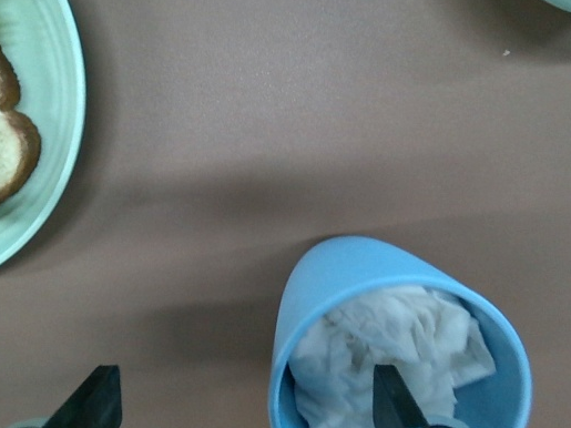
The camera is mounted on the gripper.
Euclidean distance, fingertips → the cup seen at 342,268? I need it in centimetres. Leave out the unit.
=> 5.4
